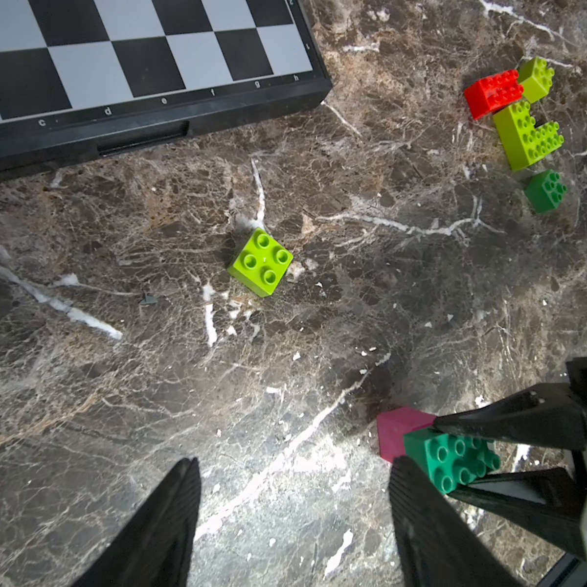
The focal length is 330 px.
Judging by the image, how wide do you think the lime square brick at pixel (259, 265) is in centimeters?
3.1 centimeters.

